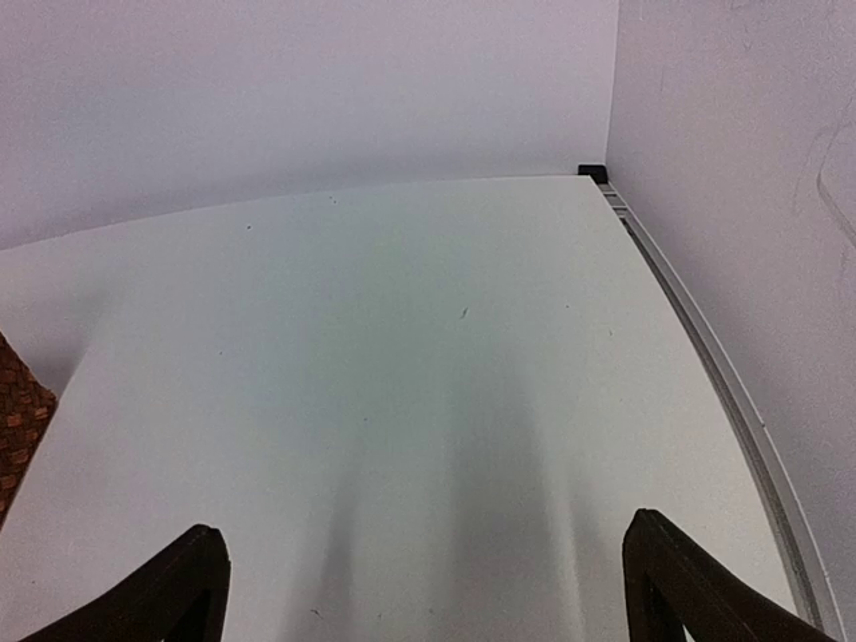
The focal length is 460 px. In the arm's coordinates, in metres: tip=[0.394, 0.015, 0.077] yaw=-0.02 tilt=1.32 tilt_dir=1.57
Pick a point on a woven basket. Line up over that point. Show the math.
Woven basket: at (28, 404)
Going straight down, the gripper lands at: (434, 626)
Gap right in the picture ≈ -0.255 m
Gap up in the picture ≈ 0.099 m
Picture right, in the arm's axes = (cos(yaw), sin(yaw)) = (cos(-0.02), sin(-0.02)) = (1.000, -0.020)
Picture up, in the arm's axes = (-sin(yaw), cos(yaw)) = (0.020, 1.000)
Move = gap right · picture right + gap up · picture up = -0.255 · (1.000, -0.020) + 0.099 · (0.020, 1.000) = (-0.253, 0.104) m
Goal = tip + move = (0.394, 0.015) + (-0.253, 0.104) = (0.141, 0.119) m
Length of the move = √((-0.253)² + 0.104²) = 0.274 m
Lined up to begin with (within 0.02 m)? 0.274 ≥ 0.02, so no
